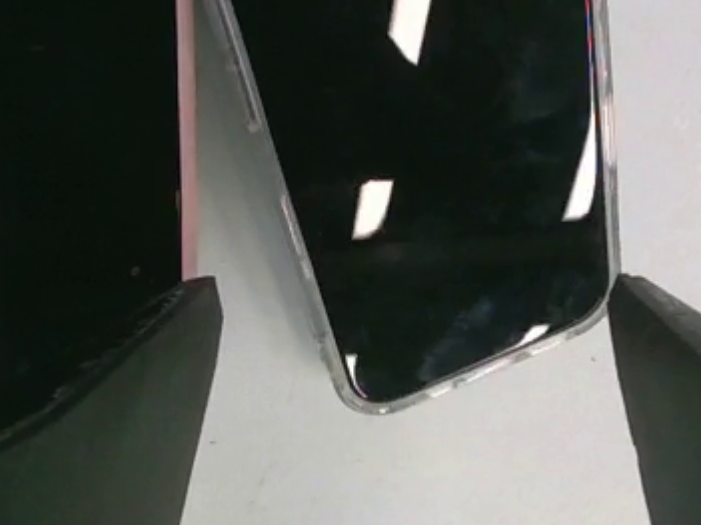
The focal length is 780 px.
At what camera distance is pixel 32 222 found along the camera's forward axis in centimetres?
14.7

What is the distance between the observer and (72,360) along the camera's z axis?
0.110 metres

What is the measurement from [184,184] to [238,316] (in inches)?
1.48

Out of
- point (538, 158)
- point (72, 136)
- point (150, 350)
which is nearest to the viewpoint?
point (150, 350)

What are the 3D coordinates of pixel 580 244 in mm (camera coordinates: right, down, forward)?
(54, -4, 180)

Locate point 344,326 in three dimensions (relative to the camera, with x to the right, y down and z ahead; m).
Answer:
(-0.001, 0.014, 0.174)

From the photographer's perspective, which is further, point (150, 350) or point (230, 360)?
point (230, 360)

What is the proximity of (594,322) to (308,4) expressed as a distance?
0.359ft

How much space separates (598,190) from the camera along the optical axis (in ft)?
0.572

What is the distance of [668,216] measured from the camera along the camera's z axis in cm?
19.6

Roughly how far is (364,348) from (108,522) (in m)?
0.081

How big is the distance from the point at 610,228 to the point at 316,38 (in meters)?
0.087

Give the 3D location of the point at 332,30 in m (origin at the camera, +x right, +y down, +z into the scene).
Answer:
(-0.003, -0.043, 0.142)

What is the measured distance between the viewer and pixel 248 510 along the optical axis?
0.202m

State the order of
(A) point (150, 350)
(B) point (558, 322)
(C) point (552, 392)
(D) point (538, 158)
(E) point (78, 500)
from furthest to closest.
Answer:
(C) point (552, 392) > (B) point (558, 322) > (D) point (538, 158) > (A) point (150, 350) > (E) point (78, 500)

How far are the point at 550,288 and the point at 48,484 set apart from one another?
125 millimetres

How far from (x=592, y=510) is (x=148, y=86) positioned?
0.180 m

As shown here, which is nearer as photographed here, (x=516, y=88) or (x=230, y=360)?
(x=516, y=88)

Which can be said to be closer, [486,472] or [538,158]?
[538,158]

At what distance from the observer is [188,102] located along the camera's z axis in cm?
14.5

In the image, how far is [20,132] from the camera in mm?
139

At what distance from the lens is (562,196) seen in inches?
6.77

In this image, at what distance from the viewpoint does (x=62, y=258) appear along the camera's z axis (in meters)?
0.151
